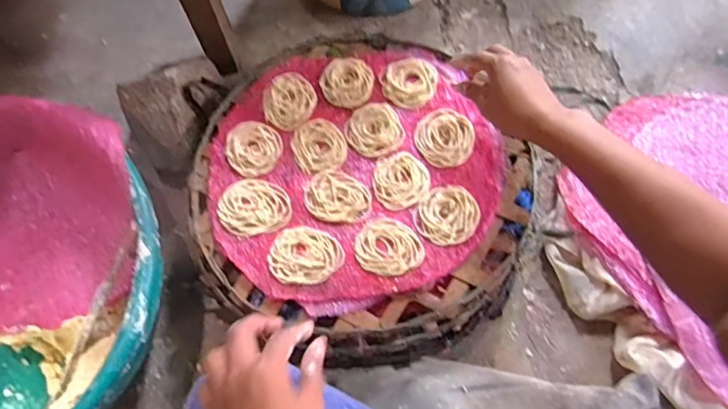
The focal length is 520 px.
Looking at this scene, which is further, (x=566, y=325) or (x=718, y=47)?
(x=718, y=47)

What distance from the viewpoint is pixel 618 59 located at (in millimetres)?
839

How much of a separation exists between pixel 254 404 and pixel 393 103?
0.42 m

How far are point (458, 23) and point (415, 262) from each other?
19.44 inches

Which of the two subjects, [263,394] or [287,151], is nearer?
[263,394]

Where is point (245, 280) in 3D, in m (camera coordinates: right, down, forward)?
(-0.130, 0.084, 0.576)

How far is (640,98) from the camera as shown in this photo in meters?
0.80

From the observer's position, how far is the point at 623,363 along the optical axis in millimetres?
614

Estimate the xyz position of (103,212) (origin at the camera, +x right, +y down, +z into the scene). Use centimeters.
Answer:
(-31.7, 0.9, 63.6)

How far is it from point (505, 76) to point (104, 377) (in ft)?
1.60

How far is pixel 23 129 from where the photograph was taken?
0.64m

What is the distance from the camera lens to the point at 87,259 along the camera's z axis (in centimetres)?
61.0

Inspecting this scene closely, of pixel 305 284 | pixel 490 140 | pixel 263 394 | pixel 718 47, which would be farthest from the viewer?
pixel 718 47

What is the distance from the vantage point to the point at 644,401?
0.54 metres

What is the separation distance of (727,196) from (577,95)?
0.812ft

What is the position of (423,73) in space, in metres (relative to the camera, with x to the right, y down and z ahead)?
(0.077, -0.171, 0.683)

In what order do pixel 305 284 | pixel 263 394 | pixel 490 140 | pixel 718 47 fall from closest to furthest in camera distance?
pixel 263 394
pixel 305 284
pixel 490 140
pixel 718 47

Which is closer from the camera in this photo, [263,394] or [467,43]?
[263,394]

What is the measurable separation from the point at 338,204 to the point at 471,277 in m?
0.17

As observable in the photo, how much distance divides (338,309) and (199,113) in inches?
12.95

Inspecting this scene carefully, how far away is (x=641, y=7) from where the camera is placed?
2.885 feet

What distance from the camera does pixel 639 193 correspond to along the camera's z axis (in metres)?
0.45

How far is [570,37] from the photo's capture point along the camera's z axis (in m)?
0.86
